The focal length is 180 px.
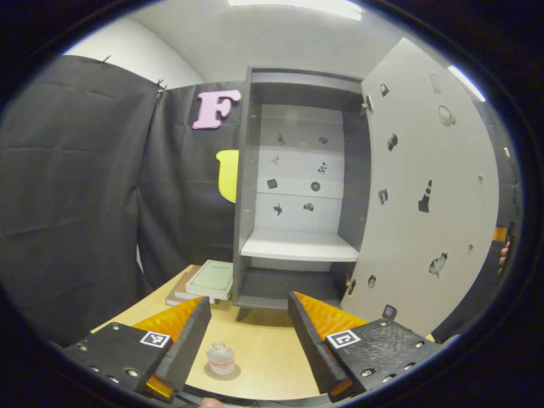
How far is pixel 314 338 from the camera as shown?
7.6 cm

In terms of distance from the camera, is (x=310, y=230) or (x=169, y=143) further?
(x=169, y=143)

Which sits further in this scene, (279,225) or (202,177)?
(202,177)

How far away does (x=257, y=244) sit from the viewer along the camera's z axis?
0.559 m

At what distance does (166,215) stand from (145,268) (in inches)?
18.41

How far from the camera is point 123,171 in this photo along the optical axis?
0.751 m

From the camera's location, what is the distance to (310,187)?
2.428ft

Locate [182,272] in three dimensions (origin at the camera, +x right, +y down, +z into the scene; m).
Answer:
(-0.494, 0.440, 0.859)

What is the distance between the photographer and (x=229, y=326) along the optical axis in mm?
507

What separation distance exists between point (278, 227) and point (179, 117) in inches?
38.20

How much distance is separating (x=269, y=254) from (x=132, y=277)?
0.924m

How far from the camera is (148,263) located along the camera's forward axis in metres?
0.904

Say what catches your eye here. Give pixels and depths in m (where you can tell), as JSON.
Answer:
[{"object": "wooden table", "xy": [267, 351]}, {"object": "coaster", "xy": [233, 373]}, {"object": "cabinet", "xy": [298, 186], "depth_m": 0.743}]

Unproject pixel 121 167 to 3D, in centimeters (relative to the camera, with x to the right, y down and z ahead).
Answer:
(-83.5, -24.4, 73.8)

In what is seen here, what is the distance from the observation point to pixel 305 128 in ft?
2.348

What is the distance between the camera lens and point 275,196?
751 millimetres

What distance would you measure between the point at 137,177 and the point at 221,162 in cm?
54.1

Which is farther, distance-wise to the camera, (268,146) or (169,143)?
(169,143)
